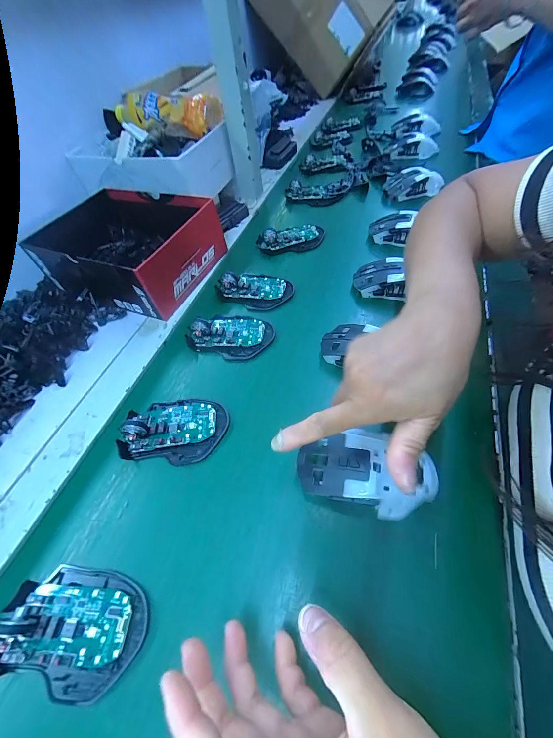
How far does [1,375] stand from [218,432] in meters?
0.29

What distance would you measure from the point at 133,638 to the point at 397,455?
24.3 centimetres

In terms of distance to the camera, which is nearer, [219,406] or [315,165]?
[219,406]

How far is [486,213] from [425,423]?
8.62 inches

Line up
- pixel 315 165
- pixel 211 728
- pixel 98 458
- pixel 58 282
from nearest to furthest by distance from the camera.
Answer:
pixel 211 728 → pixel 98 458 → pixel 58 282 → pixel 315 165

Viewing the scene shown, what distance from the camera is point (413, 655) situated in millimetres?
213

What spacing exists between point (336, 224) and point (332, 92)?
0.87 m

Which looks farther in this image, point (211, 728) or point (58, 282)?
point (58, 282)

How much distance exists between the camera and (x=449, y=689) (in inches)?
7.87

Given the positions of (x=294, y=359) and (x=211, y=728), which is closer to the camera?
(x=211, y=728)

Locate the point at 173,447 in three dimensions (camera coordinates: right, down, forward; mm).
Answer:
(-108, 83, 313)

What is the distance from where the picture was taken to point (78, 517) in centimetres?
29.0

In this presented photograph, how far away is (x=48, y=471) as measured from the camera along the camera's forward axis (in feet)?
1.05

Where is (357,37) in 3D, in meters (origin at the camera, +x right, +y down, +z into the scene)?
(0.238, -0.973, 0.850)

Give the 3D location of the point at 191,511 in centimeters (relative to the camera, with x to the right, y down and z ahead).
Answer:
(-8.1, 13.7, 28.4)

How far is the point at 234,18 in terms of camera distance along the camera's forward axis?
0.42 m

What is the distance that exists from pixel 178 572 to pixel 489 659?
0.24 metres

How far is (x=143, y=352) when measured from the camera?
40.8 cm

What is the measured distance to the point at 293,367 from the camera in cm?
36.6

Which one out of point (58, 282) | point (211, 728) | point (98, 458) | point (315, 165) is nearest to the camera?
point (211, 728)

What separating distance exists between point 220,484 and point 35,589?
16.7 cm

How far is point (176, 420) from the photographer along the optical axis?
0.33 metres

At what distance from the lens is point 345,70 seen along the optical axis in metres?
0.93
